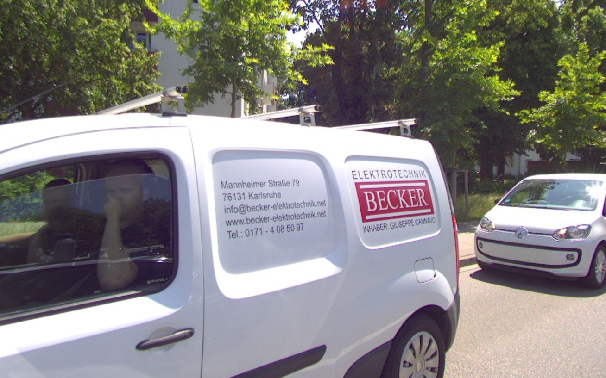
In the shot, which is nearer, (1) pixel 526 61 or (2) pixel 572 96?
(2) pixel 572 96

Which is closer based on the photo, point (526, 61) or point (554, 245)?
point (554, 245)

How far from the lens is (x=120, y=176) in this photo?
202cm

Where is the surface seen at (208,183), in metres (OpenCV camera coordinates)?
(-0.41, -0.02, 1.95)

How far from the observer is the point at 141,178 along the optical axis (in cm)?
203

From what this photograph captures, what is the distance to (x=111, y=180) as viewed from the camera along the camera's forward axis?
1.90m

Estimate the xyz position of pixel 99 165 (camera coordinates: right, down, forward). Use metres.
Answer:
(-0.79, -0.09, 1.75)

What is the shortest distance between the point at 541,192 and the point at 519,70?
1848 centimetres

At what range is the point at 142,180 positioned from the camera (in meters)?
2.04

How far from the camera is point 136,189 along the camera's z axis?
1998 millimetres

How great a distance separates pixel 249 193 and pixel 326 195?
1.70ft

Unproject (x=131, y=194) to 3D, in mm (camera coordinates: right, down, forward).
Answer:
(-714, 21, 1880)

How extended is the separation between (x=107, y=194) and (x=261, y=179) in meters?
0.75

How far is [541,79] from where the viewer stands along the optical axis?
24.2 meters

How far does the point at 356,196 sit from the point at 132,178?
1242 millimetres

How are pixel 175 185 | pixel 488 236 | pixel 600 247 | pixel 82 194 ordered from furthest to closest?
pixel 488 236 > pixel 600 247 > pixel 175 185 > pixel 82 194

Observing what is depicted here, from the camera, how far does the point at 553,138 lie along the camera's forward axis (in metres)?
18.5

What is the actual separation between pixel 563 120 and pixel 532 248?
14824 mm

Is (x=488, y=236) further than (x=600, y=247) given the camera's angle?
Yes

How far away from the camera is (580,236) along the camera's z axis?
246 inches

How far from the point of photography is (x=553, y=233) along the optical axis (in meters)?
6.26

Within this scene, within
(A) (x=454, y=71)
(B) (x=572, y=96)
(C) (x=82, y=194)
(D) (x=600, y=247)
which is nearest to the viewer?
(C) (x=82, y=194)

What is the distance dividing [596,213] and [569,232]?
461 mm
